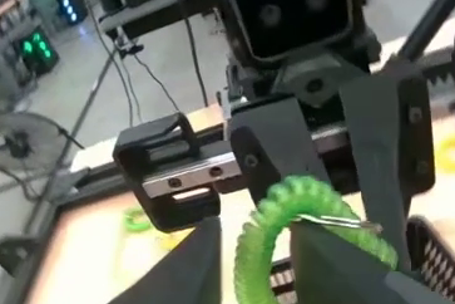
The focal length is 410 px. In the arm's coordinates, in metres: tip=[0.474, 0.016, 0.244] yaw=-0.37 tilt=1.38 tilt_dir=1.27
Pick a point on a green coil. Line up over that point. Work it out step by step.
Green coil: pixel (257, 259)
Spot straight below the gripper: below the image
Gap right in the image ~ 0.001 m
Gap up in the image ~ -0.010 m, after correcting for the viewing angle (in raw pixels, the point is above the landing spot)
Image right, in the arm's axes = (cos(yaw), sin(yaw)) = (cos(-0.37), sin(-0.37)) = (0.932, -0.362)
Image up, in the arm's axes = (-sin(yaw), cos(yaw)) = (0.362, 0.932)
Move = gap right * image right + gap up * image up = 0.001 * (0.932, -0.362) + (-0.010) * (0.362, 0.932) = (-0.003, -0.010) m
Goal = tip + move = (0.474, 0.016) + (-0.003, -0.010) = (0.471, 0.006) m
Length of the move = sqrt((-0.003)**2 + (-0.010)**2) = 0.010 m
Lined up already (within 0.02 m)? 0.010 < 0.02, so yes
